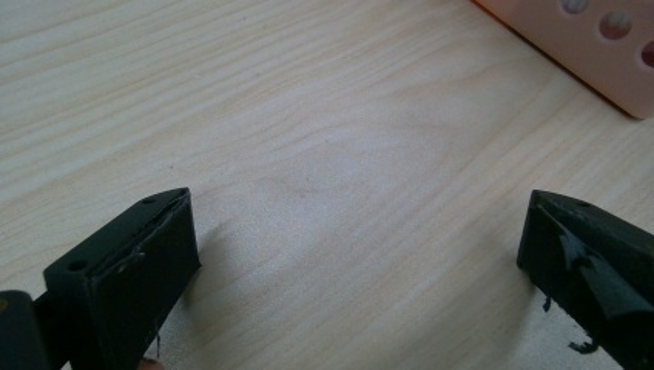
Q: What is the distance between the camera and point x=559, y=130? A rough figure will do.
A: Looking through the camera, point x=559, y=130 is about 6 in away.
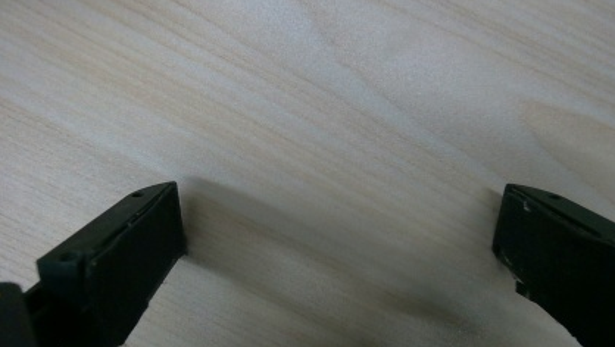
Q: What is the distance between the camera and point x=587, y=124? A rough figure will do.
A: Looking through the camera, point x=587, y=124 is about 4 in away.
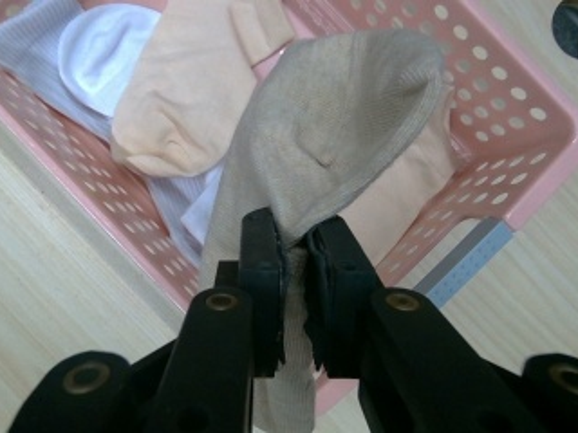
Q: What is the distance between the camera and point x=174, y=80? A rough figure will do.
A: Looking through the camera, point x=174, y=80 is about 10 in away.
